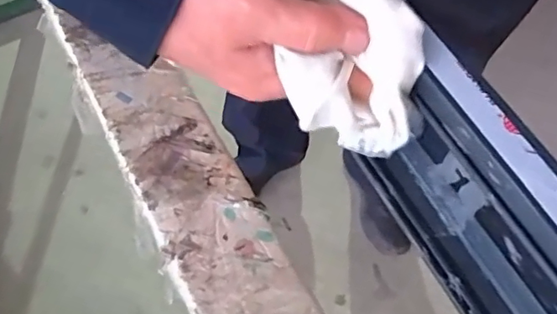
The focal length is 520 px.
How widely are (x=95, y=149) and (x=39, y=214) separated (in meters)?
0.188

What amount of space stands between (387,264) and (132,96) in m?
0.906

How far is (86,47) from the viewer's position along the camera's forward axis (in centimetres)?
33.7

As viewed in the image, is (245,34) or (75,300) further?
(75,300)

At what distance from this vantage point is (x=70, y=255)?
106.0 centimetres

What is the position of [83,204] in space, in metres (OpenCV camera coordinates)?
(-0.426, 0.104, 1.089)

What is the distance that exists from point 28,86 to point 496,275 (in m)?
1.223

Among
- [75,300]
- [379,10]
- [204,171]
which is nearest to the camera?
[379,10]

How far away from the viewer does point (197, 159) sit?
313mm

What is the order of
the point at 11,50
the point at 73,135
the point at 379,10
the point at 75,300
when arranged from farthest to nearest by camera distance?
the point at 11,50
the point at 73,135
the point at 75,300
the point at 379,10

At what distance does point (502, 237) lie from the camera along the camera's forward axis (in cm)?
27.3

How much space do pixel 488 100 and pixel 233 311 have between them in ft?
0.539

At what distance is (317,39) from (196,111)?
4.14 inches

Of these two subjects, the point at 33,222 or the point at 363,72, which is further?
the point at 33,222

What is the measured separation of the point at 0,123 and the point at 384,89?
1.174 metres

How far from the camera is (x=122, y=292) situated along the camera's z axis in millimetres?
1042

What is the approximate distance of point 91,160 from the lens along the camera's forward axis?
1140mm

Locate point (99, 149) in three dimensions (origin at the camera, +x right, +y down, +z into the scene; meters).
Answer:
(-0.413, -0.018, 1.150)

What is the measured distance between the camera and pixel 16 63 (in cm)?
125.9

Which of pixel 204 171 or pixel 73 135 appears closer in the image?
pixel 204 171

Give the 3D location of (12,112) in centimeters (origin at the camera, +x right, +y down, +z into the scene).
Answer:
(-65.7, -10.7, 119.6)

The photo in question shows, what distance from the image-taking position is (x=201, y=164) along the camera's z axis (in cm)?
31.3

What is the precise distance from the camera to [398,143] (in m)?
0.279
